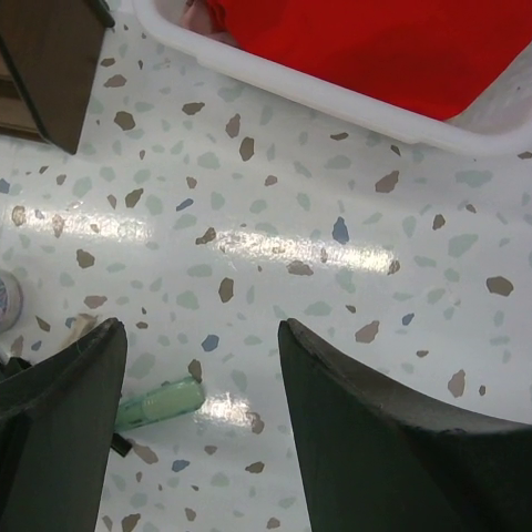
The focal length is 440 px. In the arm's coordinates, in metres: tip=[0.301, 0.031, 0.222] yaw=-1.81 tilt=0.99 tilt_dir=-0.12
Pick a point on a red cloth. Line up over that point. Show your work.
Red cloth: pixel (423, 55)
Going straight down, the gripper lands at: (250, 321)
Error right in the image ≈ 0.118 m
Error up in the image ≈ 0.167 m
Image right, in the arm's axes = (cos(yaw), sin(yaw)) = (cos(-1.81), sin(-1.81)) = (-0.237, -0.972)
Image up, in the arm's axes = (-sin(yaw), cos(yaw)) = (0.972, -0.237)
Move = error right × image right + error up × image up = 0.118 × (-0.237, -0.972) + 0.167 × (0.972, -0.237) = (0.134, -0.154) m
Goal = tip + move = (0.301, 0.031) + (0.134, -0.154) = (0.435, -0.123) m
Length of the move = √(0.134² + (-0.154)²) = 0.204 m
Lined up before the move (within 0.02 m)? 0.204 ≥ 0.02, so no
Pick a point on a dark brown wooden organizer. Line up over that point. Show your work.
Dark brown wooden organizer: pixel (4, 67)
Going straight down, the gripper lands at: (250, 321)
Error right in the image ≈ -0.157 m
Error up in the image ≈ 0.174 m
Image right, in the arm's axes = (cos(yaw), sin(yaw)) = (cos(-1.81), sin(-1.81)) = (-0.237, -0.972)
Image up, in the arm's axes = (-sin(yaw), cos(yaw)) = (0.972, -0.237)
Move = error right × image right + error up × image up = -0.157 × (-0.237, -0.972) + 0.174 × (0.972, -0.237) = (0.206, 0.111) m
Goal = tip + move = (0.301, 0.031) + (0.206, 0.111) = (0.507, 0.142) m
Length of the move = √(0.206² + 0.111²) = 0.234 m
Lined up before the move (within 0.02 m)? 0.234 ≥ 0.02, so no
